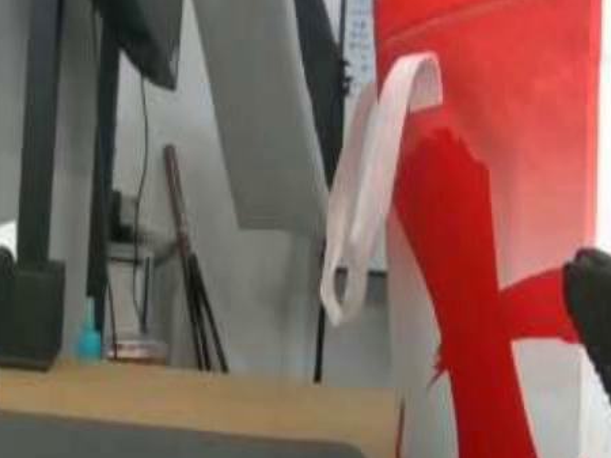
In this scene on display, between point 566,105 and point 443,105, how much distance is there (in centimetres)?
6.9

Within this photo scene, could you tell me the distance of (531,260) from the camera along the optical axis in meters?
0.345

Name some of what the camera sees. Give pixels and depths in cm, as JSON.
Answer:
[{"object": "takeout bag", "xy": [509, 227], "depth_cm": 35.4}]

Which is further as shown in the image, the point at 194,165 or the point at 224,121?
the point at 194,165

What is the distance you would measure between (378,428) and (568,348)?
0.470 m

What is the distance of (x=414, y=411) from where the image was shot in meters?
0.449

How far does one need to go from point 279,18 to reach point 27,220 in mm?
990

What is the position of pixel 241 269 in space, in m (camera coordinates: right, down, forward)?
(-0.312, 0.152, 3.157)

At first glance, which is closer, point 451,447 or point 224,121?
point 451,447

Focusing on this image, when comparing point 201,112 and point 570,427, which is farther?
point 201,112

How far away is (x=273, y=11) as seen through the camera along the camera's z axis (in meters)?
1.822

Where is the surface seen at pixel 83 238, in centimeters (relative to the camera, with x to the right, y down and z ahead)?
(-51.3, 1.8, 147.8)

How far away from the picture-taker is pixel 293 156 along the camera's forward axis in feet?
6.550

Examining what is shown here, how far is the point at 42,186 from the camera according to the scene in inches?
39.05

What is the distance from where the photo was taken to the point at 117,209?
2.171 meters

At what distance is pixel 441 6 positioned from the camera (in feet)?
1.266

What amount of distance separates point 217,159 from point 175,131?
23.1 centimetres

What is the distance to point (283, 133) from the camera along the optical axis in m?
1.995
